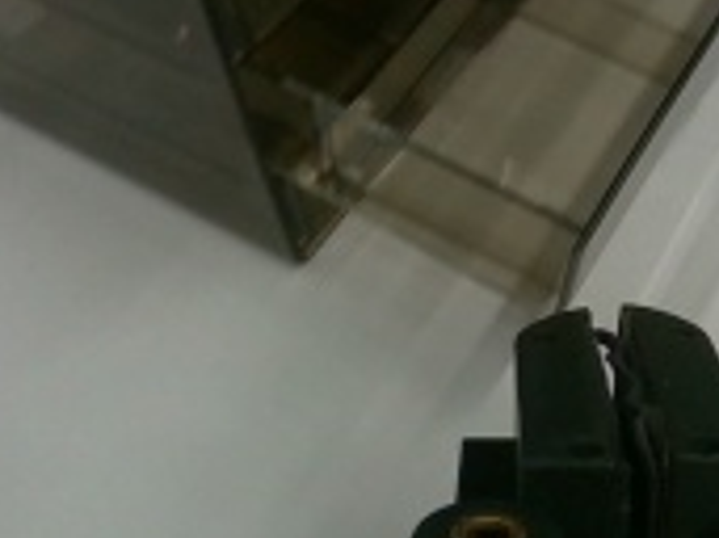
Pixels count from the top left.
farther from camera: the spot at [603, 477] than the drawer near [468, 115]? Nope
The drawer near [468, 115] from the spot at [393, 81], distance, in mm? About 33mm
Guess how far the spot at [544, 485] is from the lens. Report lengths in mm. About 76mm
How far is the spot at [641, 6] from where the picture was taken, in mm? About 301mm
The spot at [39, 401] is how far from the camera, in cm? About 25cm
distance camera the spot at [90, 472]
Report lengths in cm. About 23cm
